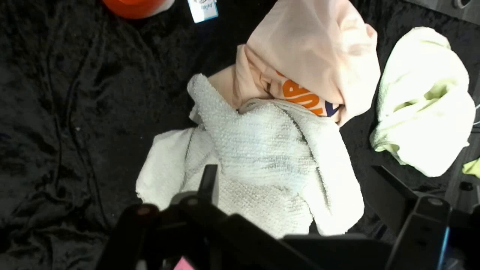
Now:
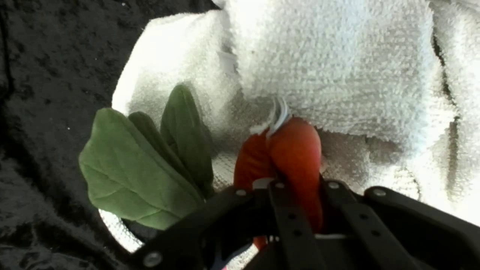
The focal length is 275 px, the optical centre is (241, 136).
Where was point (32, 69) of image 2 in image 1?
[111, 186]
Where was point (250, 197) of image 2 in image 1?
on the gripper
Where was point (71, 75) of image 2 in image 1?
[133, 184]
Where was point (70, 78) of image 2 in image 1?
[133, 185]
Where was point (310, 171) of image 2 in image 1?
moved
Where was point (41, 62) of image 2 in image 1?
[115, 181]
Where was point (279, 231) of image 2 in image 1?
on the gripper
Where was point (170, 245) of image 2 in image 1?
on the gripper
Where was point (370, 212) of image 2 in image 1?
on the gripper
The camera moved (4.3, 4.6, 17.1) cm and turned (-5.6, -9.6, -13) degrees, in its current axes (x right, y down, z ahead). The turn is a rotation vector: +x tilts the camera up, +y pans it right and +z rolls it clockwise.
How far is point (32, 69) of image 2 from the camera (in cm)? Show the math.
Same point in image 1: (111, 186)
Lens distortion: small
Corrected for the turn = (111, 186) rotated by (5.6, 9.6, 13) degrees = (160, 133)
Parallax in x = 160 - 32 = 128 px
Pixels from centre = 160 - 241 = -81 px
Depth = (focal length * move right - pixels from centre * move ahead) / parallax = (275 * 4.3 - (-81) * 17.1) / 128 = (1182.5 - (-1385.1)) / 128 = 2567.6 / 128 = 20.1 cm
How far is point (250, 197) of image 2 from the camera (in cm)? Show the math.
Same point in image 1: it moves with the camera, so can't triangulate
Depth ~ 12.1 cm
